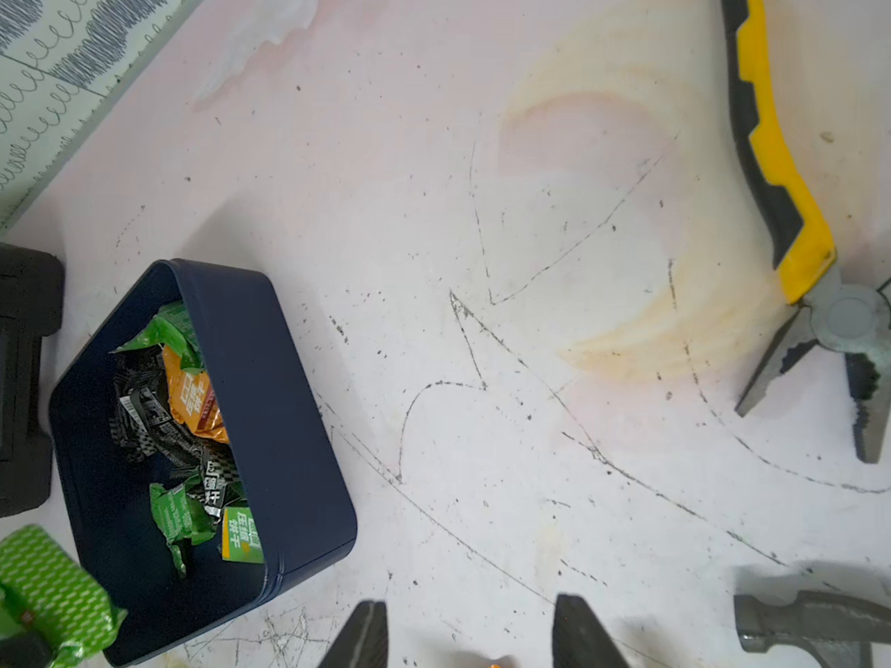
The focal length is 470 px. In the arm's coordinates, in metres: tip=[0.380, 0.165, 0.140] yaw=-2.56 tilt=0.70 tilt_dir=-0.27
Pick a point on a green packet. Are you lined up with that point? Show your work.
Green packet: pixel (43, 596)
Where the gripper would land, going straight down: (605, 497)
Error right in the image ≈ -0.230 m
Error up in the image ≈ -0.048 m
Image right, in the arm's axes = (cos(yaw), sin(yaw)) = (cos(-2.56), sin(-2.56)) = (-0.836, -0.549)
Image up, in the arm's axes = (-sin(yaw), cos(yaw)) = (0.549, -0.836)
Move = error right × image right + error up × image up = -0.230 × (-0.836, -0.549) + (-0.048) × (0.549, -0.836) = (0.166, 0.166) m
Target = tip + move = (0.380, 0.165) + (0.166, 0.166) = (0.546, 0.331) m
Length of the move = √(0.166² + 0.166²) = 0.235 m
Lined up (within 0.02 m)? 0.235 ≥ 0.02, so no
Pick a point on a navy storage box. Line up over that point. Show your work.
Navy storage box: pixel (301, 507)
Where the gripper would land, going straight down: (605, 497)
Error right in the image ≈ -0.147 m
Error up in the image ≈ -0.015 m
Image right, in the arm's axes = (cos(yaw), sin(yaw)) = (cos(-2.56), sin(-2.56)) = (-0.836, -0.549)
Image up, in the arm's axes = (-sin(yaw), cos(yaw)) = (0.549, -0.836)
Move = error right × image right + error up × image up = -0.147 × (-0.836, -0.549) + (-0.015) × (0.549, -0.836) = (0.115, 0.093) m
Target = tip + move = (0.380, 0.165) + (0.115, 0.093) = (0.495, 0.258) m
Length of the move = √(0.115² + 0.093²) = 0.148 m
Lined up already (within 0.02 m)? 0.148 ≥ 0.02, so no
